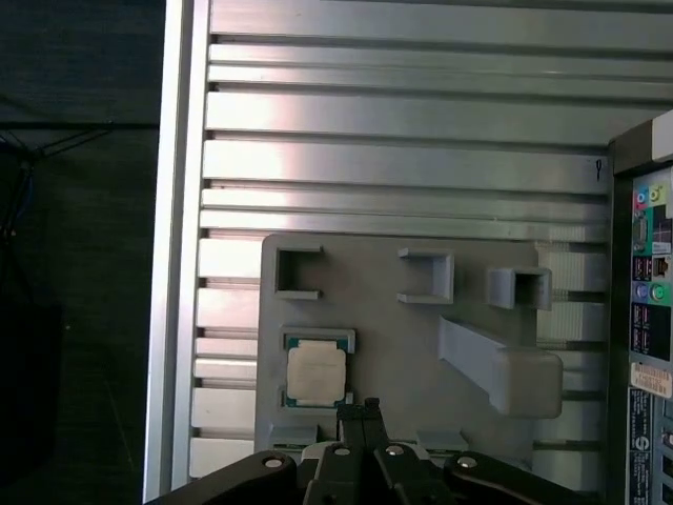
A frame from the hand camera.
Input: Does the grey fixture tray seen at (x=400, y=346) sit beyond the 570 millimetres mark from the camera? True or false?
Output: False
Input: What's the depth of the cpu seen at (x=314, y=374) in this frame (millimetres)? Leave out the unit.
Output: 311
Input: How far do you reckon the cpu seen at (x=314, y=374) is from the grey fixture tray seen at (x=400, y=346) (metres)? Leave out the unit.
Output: 0.070
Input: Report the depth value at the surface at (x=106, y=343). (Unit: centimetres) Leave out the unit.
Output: 117.8
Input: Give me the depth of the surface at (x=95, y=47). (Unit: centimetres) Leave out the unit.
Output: 123.0
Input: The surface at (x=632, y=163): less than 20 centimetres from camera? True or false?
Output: False
